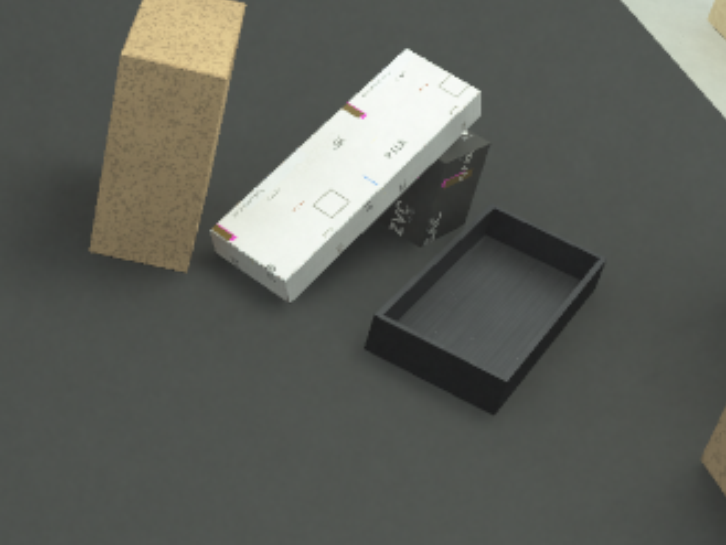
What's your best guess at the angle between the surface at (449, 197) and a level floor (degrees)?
Approx. 90°.

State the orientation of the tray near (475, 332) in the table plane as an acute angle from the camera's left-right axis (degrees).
Approx. 62°.

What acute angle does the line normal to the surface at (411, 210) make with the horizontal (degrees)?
Approx. 0°.

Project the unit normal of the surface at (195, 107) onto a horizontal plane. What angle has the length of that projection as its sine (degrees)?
Approx. 90°.

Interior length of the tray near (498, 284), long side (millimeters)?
Approx. 117 mm.

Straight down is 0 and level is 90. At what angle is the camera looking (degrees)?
Approx. 57°.

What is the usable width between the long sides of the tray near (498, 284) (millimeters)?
Approx. 55 mm.

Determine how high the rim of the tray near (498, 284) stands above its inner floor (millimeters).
Approx. 15 mm.

